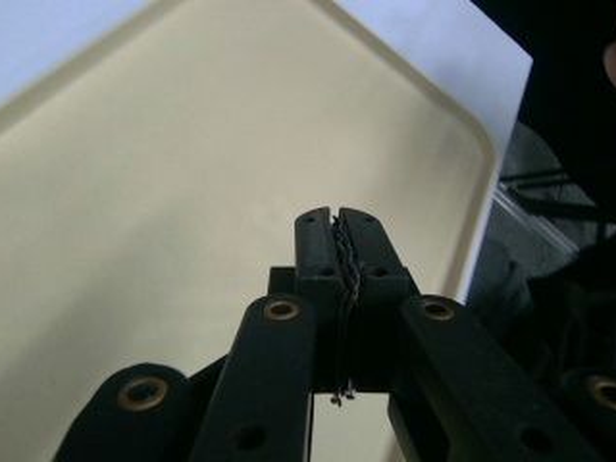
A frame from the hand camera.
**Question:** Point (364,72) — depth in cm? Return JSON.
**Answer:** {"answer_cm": 33.6}

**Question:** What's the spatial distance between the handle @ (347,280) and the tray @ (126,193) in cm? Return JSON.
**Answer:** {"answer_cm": 16.4}

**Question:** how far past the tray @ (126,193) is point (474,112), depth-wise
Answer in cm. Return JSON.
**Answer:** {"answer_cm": 17.1}

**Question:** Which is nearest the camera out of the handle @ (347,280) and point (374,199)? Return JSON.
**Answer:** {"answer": "handle @ (347,280)"}

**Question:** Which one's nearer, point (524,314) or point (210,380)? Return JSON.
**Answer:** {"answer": "point (210,380)"}

